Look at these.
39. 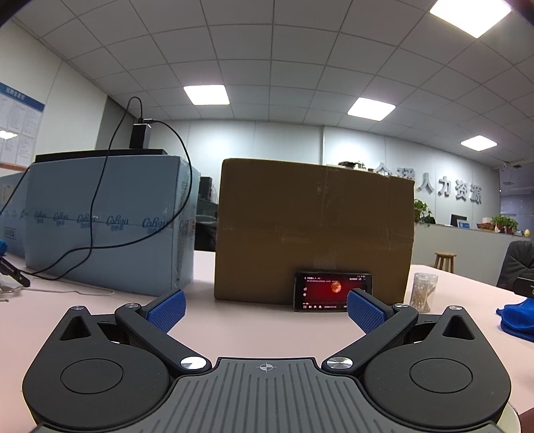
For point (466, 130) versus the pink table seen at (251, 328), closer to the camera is the pink table seen at (251, 328).
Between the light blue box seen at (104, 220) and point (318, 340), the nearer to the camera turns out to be point (318, 340).
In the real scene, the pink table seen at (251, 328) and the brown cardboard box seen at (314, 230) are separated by 231mm, point to point.
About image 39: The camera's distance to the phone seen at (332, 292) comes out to 475mm.
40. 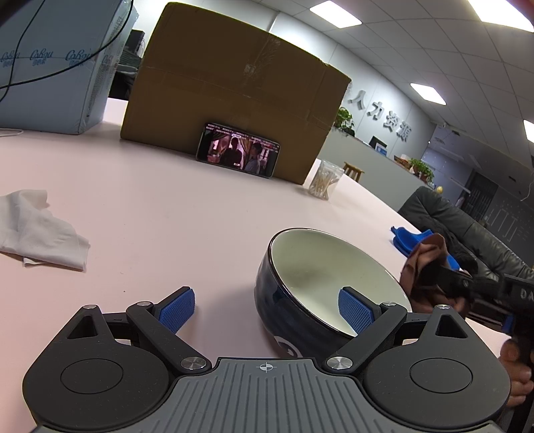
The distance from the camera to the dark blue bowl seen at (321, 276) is 200mm.
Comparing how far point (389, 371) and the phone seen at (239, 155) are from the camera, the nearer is point (389, 371).
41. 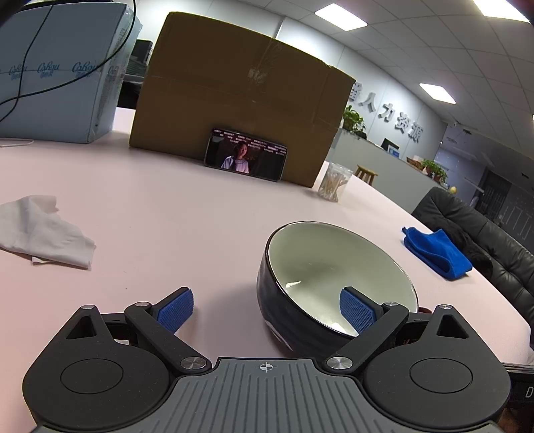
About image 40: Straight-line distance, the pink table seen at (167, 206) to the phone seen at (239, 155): 258mm.
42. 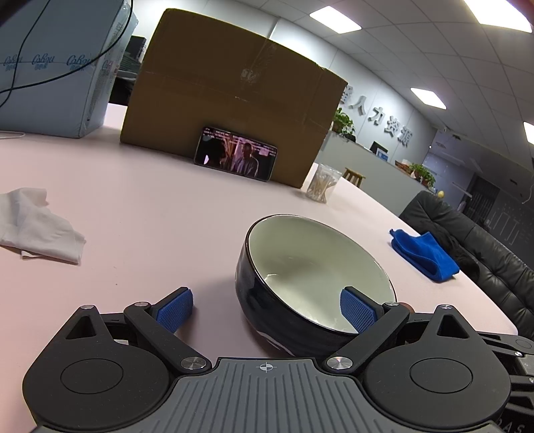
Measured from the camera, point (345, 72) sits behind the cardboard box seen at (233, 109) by 3431mm.
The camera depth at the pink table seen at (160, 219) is 241mm.
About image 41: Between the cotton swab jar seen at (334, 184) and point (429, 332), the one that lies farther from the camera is the cotton swab jar seen at (334, 184).
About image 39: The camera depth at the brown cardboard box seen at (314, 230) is 494mm.
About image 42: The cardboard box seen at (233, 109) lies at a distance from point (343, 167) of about 2972mm.
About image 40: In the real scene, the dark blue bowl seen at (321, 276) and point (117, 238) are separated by 174mm, point to point.
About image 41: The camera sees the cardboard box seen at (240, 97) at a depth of 439mm.
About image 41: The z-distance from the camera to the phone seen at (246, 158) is 486mm.
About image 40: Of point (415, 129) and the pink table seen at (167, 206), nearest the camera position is the pink table seen at (167, 206).
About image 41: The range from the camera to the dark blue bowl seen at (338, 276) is 198mm.
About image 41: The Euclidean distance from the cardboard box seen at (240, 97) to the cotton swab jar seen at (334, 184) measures 280mm.
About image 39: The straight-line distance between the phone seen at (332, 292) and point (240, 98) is 3590mm.
